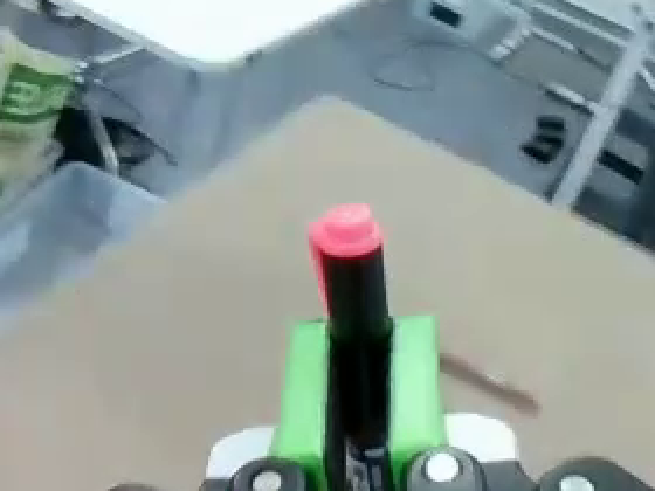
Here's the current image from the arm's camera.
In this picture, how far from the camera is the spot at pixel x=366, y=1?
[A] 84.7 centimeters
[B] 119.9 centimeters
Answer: [B]
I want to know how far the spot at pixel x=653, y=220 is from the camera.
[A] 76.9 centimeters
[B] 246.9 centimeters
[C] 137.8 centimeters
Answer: [B]
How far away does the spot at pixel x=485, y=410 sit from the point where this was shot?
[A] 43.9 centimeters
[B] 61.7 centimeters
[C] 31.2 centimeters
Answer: [B]
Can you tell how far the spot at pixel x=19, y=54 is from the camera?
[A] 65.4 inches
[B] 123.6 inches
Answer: [A]
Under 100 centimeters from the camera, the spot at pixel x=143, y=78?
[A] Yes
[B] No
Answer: [B]
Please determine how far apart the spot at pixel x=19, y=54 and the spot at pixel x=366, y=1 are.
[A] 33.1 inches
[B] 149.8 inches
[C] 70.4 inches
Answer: [A]
